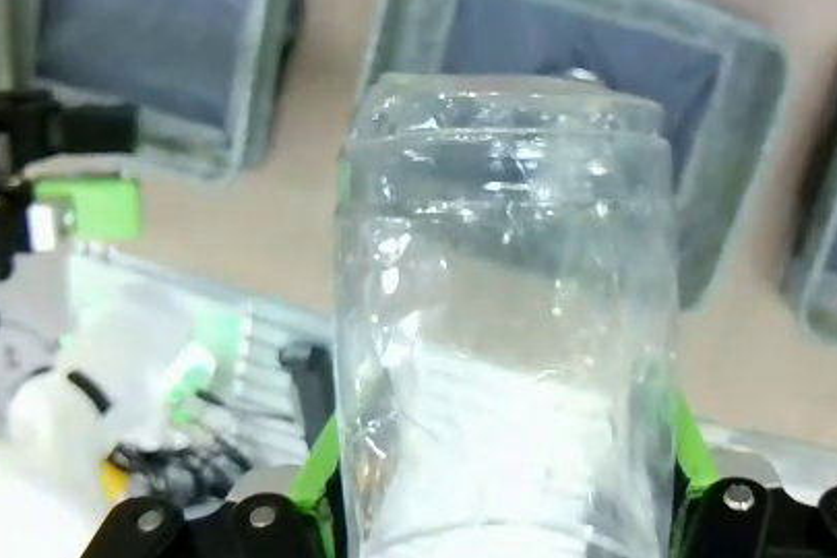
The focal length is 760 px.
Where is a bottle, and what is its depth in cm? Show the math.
Pixel: (505, 360)
Endpoints: (335, 367), (672, 372)
Size in pixels = sqrt((672 - 335)^2 + (372 - 367)^2) = 337 px
True size: about 5.3 cm
Depth = focal length * true size / size in pixels = 760 * 5.3 / 337 = 12.0 cm
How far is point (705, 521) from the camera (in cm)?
9.7
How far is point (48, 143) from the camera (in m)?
0.316
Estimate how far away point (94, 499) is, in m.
0.600
